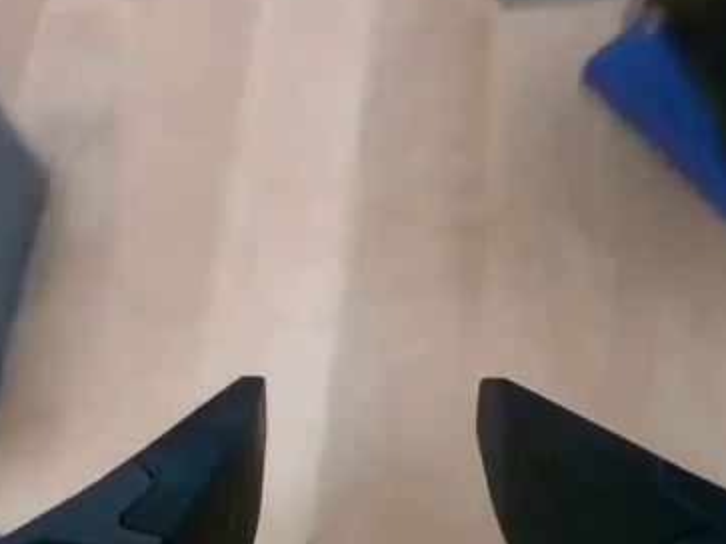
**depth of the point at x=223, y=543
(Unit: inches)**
3.0in.

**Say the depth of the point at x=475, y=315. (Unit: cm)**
22.5cm.

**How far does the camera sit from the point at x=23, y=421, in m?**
0.215m.

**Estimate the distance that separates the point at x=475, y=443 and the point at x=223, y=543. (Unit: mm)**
147mm.

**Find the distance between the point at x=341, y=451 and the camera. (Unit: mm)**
211mm.

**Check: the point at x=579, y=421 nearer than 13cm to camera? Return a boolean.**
True

